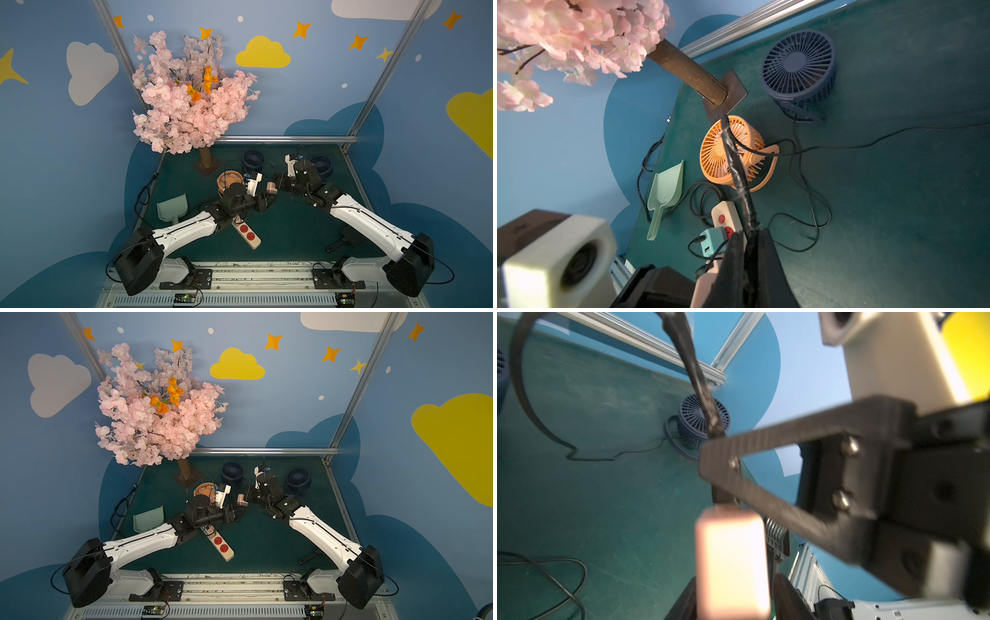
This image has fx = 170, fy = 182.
Input: What distance separates the teal adapter at (713, 239) from the camera (centimetres)? A rough figure will do. Format: JSON
Output: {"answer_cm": 31}
Input: What's the distance between the teal adapter at (713, 239) and the small red button at (721, 219) (centimetres)? A rough figure will do. Format: JSON
Output: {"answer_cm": 6}
Input: Depth estimate for the orange desk fan at (716, 150), please. (in centimetres) A rough figure will do. Format: JSON
Output: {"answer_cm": 36}
Input: For this image, determine the depth of pixel (658, 182). (in centimetres) A rough figure will do. Format: JSON
Output: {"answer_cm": 60}
